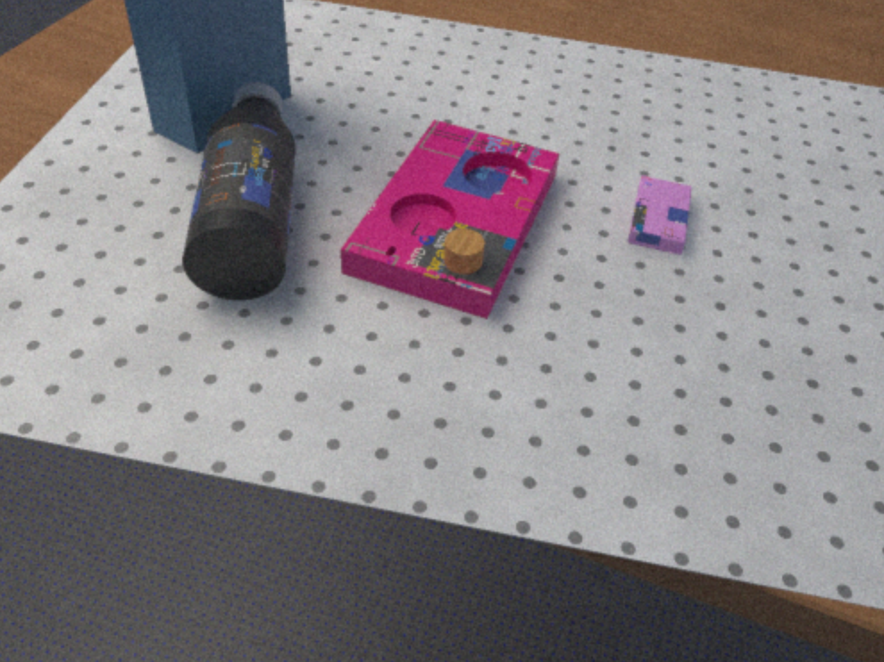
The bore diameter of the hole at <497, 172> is 4.2 cm.
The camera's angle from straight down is 42°.
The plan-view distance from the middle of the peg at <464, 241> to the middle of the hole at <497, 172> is 8.2 cm.
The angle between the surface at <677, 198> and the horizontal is 0°.
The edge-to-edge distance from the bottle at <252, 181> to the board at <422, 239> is 2.7 cm.
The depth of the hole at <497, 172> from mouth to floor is 1.0 cm.
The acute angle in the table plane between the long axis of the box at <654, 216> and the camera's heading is 13°.
